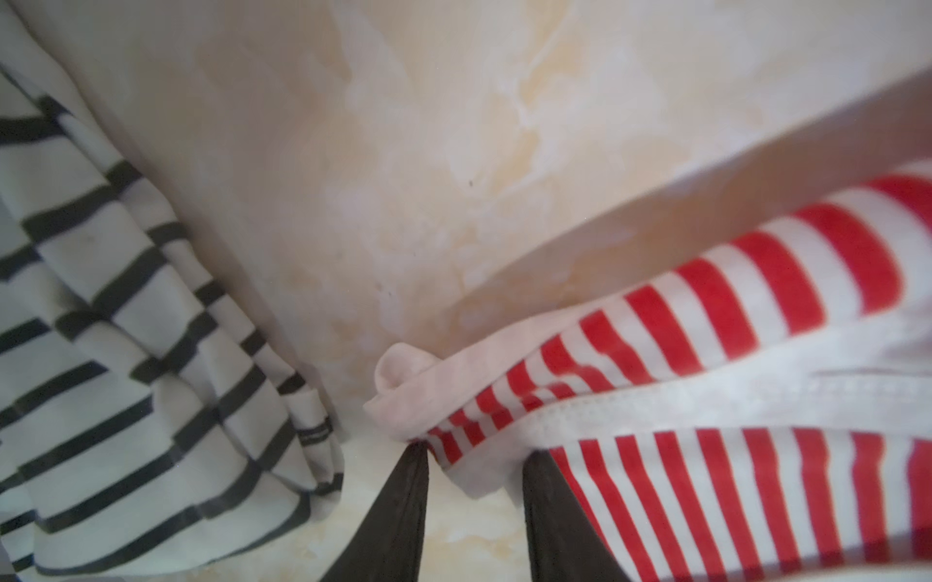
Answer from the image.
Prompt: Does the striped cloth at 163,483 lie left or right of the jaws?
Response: left

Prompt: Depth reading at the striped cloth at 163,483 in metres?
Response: 0.103

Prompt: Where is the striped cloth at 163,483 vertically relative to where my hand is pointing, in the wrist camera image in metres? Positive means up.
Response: -0.012

